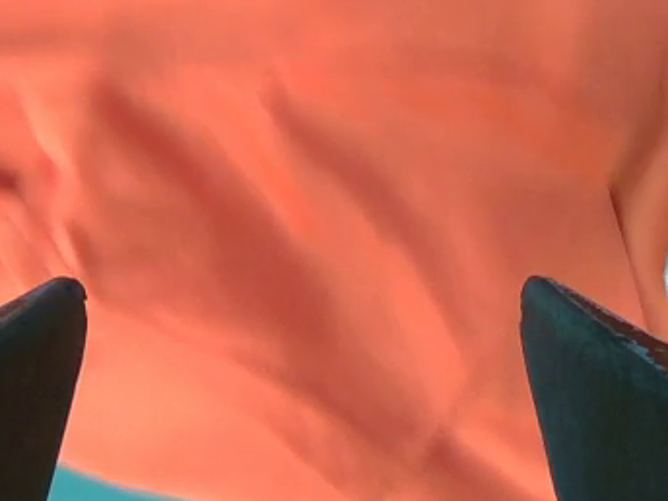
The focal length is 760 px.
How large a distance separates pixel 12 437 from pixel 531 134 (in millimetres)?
138

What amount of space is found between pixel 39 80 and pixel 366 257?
127 millimetres

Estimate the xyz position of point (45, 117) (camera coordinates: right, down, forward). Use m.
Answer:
(-0.097, -0.045, 0.251)

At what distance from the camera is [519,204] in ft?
0.66

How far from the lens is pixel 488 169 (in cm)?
20.2

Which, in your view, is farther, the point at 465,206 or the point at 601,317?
the point at 465,206

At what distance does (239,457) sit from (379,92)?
0.425 ft

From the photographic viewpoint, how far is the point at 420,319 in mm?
227

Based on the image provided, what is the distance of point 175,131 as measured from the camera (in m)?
0.23

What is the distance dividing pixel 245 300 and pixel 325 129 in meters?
0.06

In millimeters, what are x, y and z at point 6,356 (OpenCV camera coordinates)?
(-48, 15, 111)

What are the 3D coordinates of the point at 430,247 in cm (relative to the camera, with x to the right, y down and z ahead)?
(2.7, -0.1, 21.3)

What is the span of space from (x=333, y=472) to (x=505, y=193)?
0.340 feet

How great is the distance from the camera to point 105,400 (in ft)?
0.86

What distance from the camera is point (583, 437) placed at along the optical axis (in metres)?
0.12

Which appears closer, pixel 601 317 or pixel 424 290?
pixel 601 317

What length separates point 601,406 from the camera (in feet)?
0.37

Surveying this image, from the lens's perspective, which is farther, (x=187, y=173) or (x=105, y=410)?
(x=105, y=410)

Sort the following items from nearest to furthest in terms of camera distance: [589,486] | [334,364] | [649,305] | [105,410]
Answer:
[589,486] < [649,305] < [334,364] < [105,410]

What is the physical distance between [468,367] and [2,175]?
172 mm

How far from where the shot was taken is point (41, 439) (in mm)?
127

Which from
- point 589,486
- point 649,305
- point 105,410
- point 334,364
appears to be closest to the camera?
point 589,486

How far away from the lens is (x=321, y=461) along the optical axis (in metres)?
0.24
